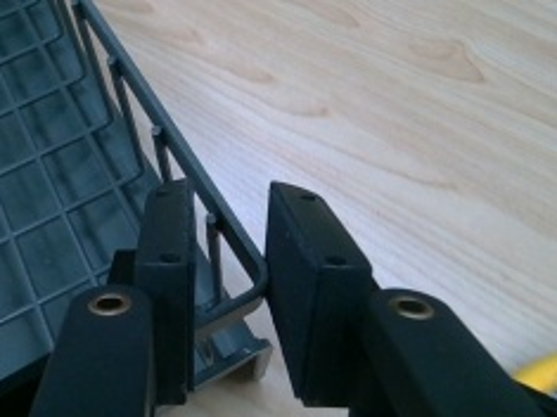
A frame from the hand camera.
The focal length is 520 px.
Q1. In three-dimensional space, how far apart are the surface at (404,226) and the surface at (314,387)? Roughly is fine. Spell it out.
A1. Fifteen centimetres.

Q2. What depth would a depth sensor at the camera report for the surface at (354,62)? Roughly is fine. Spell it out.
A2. Twenty-seven centimetres.

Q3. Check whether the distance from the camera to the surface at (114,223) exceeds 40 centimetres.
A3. No.

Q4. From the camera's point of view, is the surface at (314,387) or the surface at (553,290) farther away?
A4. The surface at (553,290).

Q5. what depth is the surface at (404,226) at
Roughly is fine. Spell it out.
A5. Twenty-two centimetres.

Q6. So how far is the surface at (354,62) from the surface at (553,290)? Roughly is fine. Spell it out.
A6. Thirteen centimetres.

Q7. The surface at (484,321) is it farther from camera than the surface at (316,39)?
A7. No.

